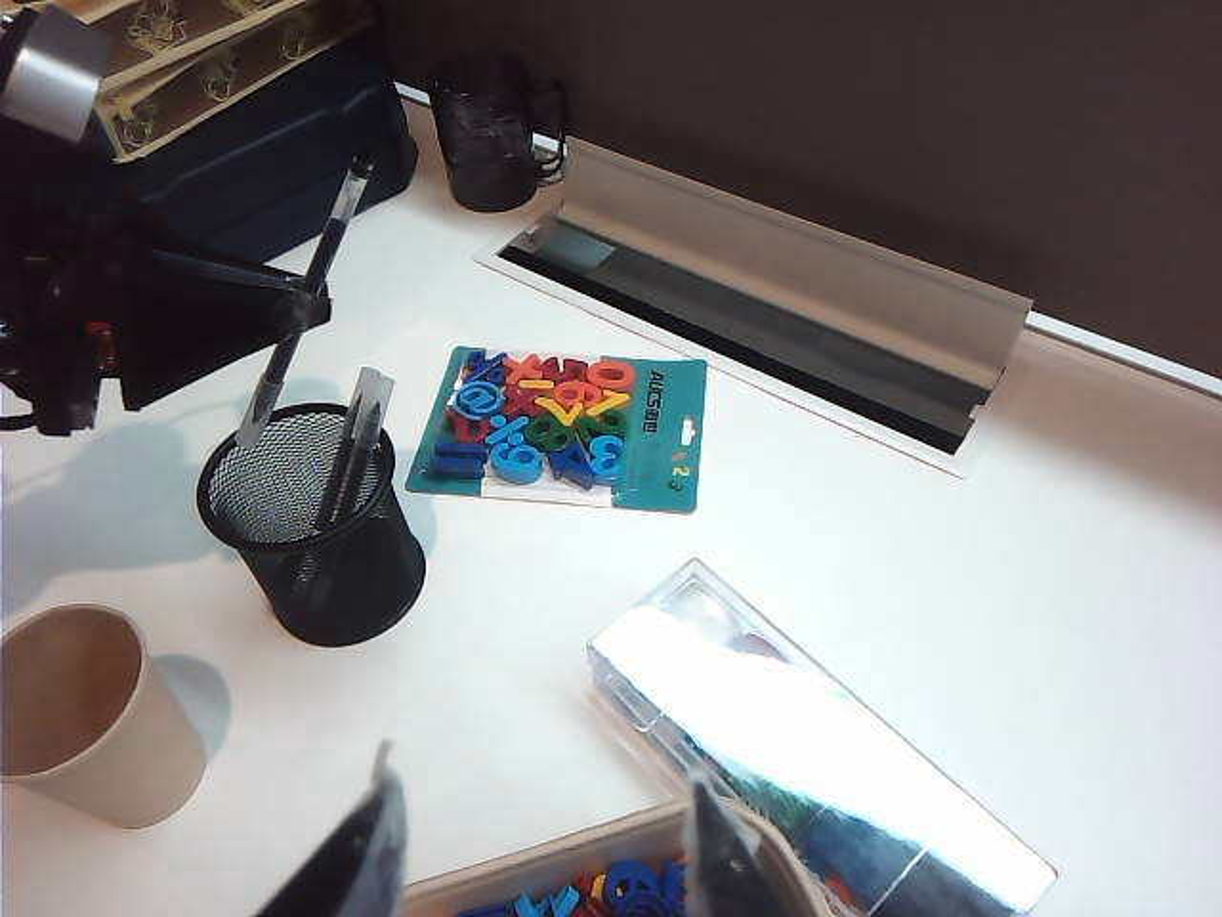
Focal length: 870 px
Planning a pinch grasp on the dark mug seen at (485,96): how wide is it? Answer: Just about 104 millimeters.
